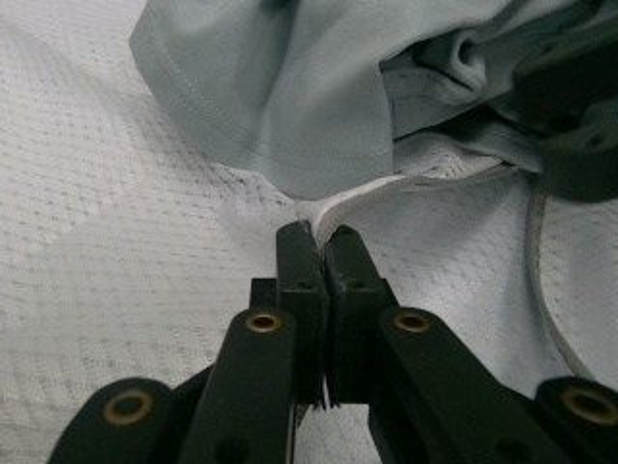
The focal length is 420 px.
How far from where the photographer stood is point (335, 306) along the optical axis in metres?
0.080

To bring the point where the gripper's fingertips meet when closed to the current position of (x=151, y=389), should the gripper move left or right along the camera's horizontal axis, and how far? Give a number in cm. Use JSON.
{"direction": "left", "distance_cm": 2.1}

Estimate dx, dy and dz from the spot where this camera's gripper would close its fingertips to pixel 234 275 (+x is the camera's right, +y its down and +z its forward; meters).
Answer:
(-0.026, 0.008, 0.037)

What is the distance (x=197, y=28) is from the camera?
0.493ft

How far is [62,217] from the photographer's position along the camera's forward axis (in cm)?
15.3

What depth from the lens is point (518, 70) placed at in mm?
146

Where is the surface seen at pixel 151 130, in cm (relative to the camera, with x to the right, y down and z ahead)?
(-7.0, -4.5, 18.1)

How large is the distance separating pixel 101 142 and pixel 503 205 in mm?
173

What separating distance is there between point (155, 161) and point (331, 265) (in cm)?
11.8

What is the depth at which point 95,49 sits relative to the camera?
0.205 meters

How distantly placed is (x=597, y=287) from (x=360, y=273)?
0.126 metres

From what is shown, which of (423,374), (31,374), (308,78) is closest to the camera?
(423,374)

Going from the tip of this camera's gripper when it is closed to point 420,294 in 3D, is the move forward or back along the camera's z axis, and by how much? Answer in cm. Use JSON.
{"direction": "forward", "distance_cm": 4.4}

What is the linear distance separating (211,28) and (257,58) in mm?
20

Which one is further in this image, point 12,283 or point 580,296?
point 580,296

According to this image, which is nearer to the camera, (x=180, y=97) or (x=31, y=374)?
(x=31, y=374)

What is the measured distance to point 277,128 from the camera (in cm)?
16.2

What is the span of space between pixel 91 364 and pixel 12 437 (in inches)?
1.12

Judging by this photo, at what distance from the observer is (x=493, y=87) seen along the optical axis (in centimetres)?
15.5

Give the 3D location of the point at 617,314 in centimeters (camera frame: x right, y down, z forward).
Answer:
(10.8, 2.9, 15.7)

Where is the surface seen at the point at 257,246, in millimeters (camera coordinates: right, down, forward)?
(-20, 5, 157)

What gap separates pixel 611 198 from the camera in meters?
0.111

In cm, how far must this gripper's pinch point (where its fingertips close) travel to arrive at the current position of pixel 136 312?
6.7

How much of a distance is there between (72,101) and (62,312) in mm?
104

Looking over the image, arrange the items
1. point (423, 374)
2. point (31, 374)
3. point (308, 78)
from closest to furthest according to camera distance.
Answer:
1. point (423, 374)
2. point (31, 374)
3. point (308, 78)

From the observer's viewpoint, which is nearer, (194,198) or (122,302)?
(122,302)

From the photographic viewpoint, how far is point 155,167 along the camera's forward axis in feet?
0.562
